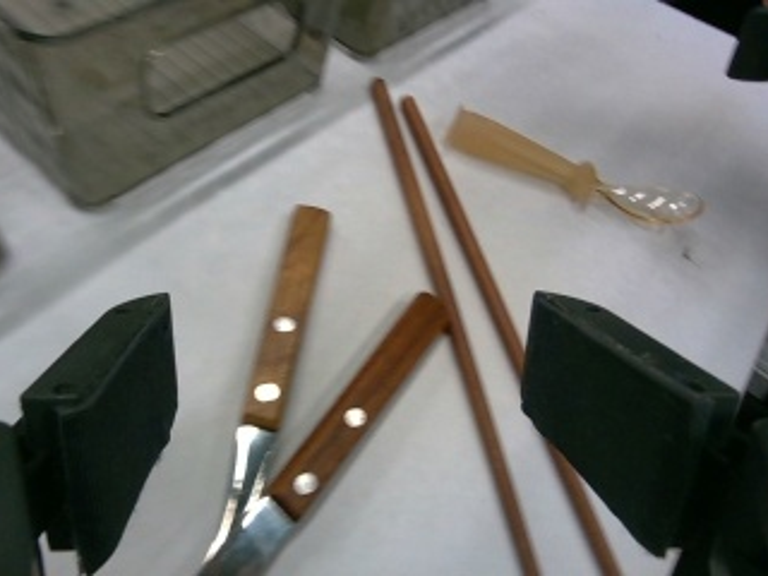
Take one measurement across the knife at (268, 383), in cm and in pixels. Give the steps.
Physical size ≈ 1.3 cm
Endpoints: (252, 379), (289, 389)
Apparent size = √((289 − 252)² + (389 − 379)²) = 38 px
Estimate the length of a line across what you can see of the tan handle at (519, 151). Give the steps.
Physical size ≈ 8.0 cm
Endpoints: (452, 124), (596, 184)
Apparent size = √((596 − 452)² + (184 − 124)²) = 156 px
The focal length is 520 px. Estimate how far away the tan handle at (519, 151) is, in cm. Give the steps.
Depth = focal length × physical size / apparent size = 520 × 8.0 / 156 = 26.7 cm
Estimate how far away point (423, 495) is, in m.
0.172
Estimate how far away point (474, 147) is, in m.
0.268
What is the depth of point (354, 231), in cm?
23.1
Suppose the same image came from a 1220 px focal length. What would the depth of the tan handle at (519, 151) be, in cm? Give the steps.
Depth = focal length × physical size / apparent size = 1220 × 8.0 / 156 = 62.6 cm
